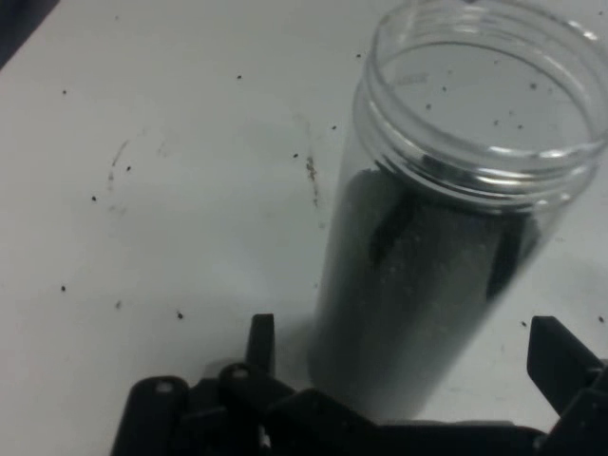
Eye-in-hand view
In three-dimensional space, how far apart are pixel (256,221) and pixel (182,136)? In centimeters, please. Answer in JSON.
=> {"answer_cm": 8}
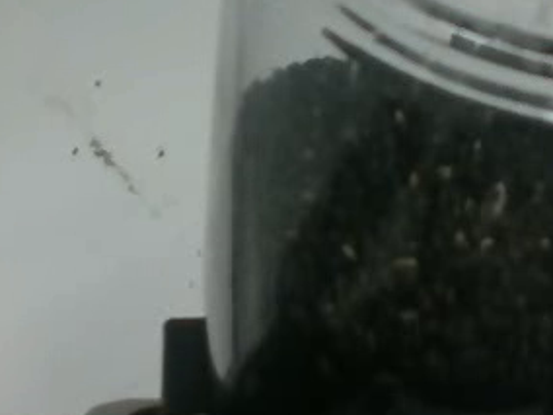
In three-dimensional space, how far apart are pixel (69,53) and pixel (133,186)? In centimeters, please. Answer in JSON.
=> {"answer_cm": 9}
